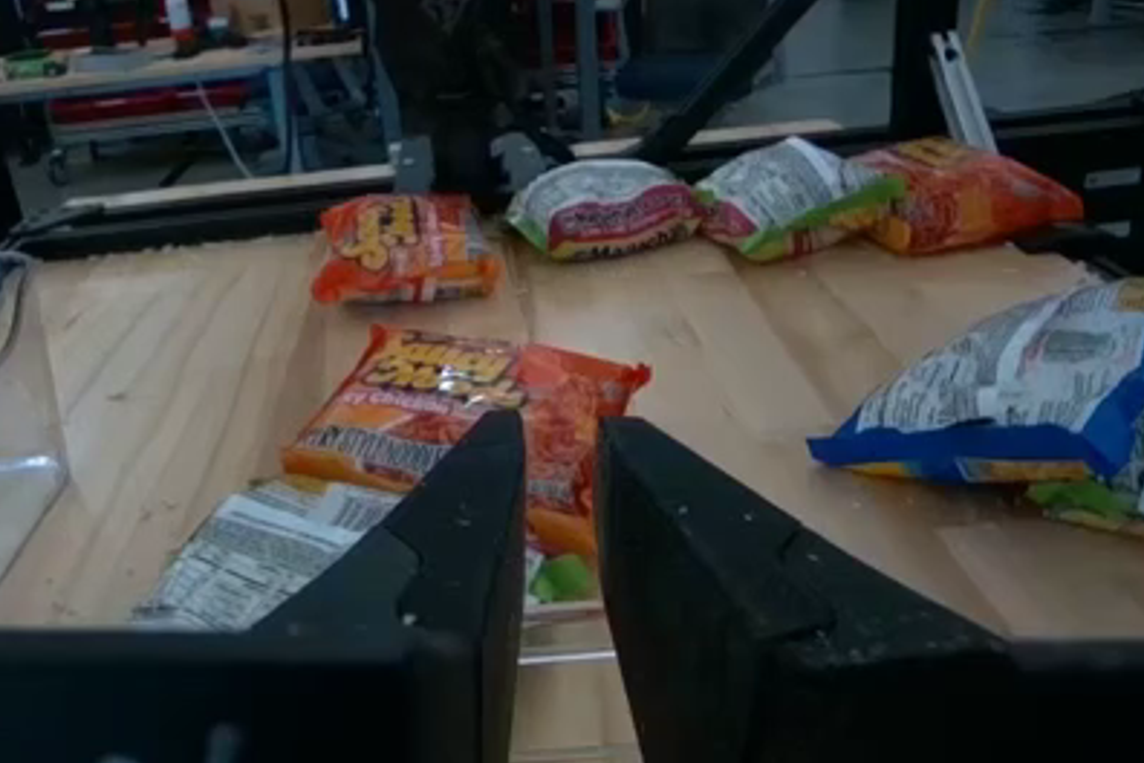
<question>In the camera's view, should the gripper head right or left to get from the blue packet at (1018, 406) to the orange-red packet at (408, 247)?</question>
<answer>left</answer>
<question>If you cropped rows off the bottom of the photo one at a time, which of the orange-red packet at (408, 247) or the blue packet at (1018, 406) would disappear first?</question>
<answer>the blue packet</answer>
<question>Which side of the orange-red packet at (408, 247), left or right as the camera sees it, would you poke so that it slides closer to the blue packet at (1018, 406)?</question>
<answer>left</answer>
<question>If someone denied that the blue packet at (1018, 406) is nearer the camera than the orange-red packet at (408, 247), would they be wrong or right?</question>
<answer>wrong</answer>
